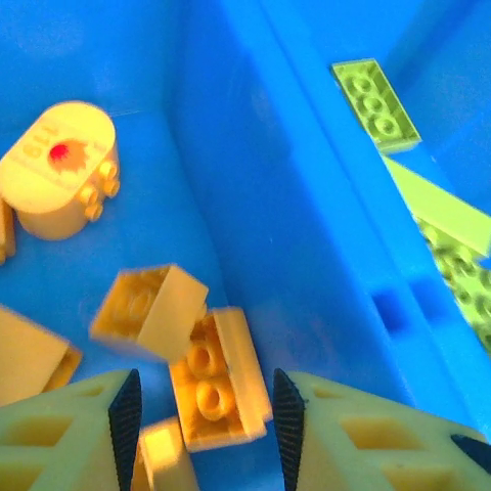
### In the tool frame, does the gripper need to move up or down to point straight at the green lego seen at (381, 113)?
up

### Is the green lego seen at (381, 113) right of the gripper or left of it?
right

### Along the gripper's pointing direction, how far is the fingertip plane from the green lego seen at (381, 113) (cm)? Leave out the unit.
18.7

